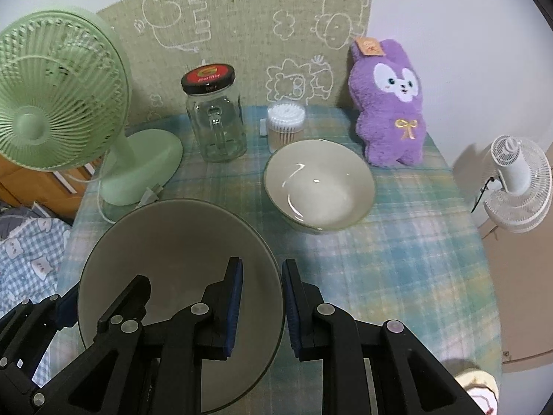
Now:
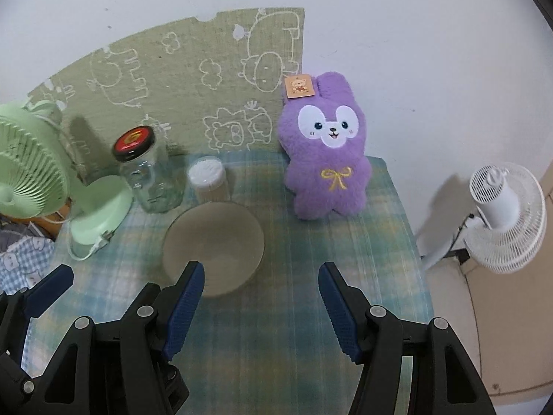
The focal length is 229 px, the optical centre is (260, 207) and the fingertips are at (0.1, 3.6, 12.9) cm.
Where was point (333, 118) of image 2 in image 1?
[401, 77]
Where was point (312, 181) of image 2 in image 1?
[388, 129]
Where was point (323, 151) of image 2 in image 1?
[397, 103]
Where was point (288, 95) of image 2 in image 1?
[363, 52]
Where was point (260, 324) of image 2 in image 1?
[363, 264]
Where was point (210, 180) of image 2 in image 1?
[296, 121]
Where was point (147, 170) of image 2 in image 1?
[225, 106]
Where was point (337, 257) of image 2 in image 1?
[410, 200]
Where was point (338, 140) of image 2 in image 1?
[407, 95]
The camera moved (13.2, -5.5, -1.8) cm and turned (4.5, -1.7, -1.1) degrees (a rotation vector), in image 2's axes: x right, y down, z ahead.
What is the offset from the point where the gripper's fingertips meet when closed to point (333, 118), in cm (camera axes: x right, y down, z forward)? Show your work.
Same point in image 1: (401, 77)
Lens distortion: too large to triangulate
Depth ~ 29.0 cm
Right of the camera ~ 10.0 cm
Down from the camera ~ -12.4 cm
From the fingertips = (right, down, depth) - fingertips = (10.0, -12.4, 29.0) - (0.1, 3.6, 12.9) = (9.9, -16.0, 16.1) cm
Is that point where the fingertips would close? no
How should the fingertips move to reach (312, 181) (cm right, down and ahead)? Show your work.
Same point in image 1: (388, 129)
Lens distortion: too large to triangulate
Depth ~ 31.2 cm
Right of the camera ~ 7.2 cm
Down from the camera ~ -3.7 cm
From the fingertips = (right, down, depth) - fingertips = (7.2, -3.7, 31.2) - (0.1, 3.6, 12.9) = (7.1, -7.3, 18.3) cm
Is that point where the fingertips would close? no
